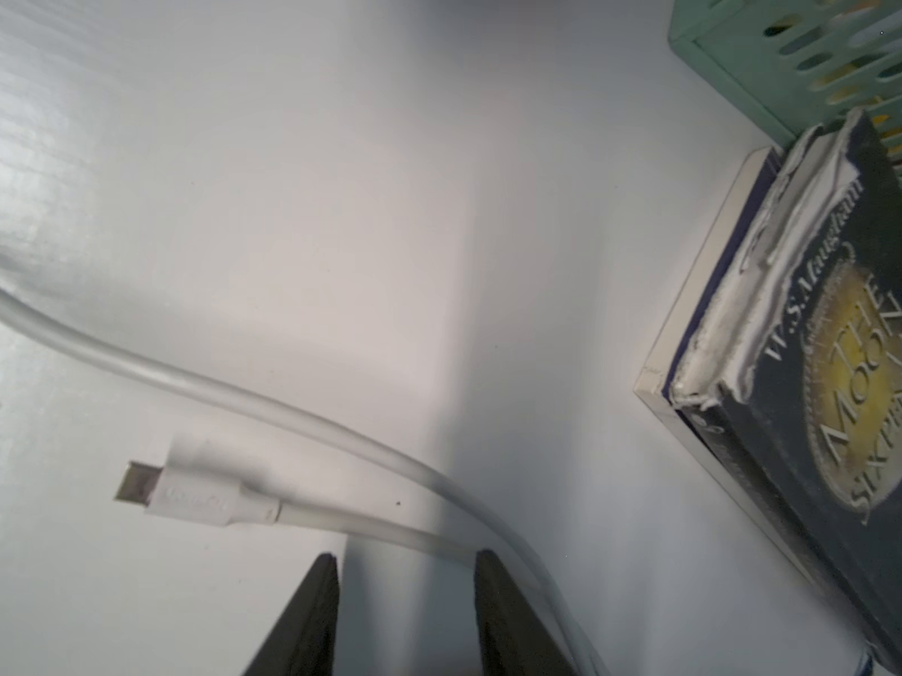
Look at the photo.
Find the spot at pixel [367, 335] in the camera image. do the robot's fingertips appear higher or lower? The robot's fingertips are lower in the camera image.
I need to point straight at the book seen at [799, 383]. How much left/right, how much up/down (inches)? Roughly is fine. Needs 6 in right and 0 in up to point at the book seen at [799, 383].
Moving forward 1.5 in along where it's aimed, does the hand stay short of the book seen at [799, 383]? Yes.
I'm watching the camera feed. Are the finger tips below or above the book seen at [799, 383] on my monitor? The finger tips appear below the book seen at [799, 383] in the picture.
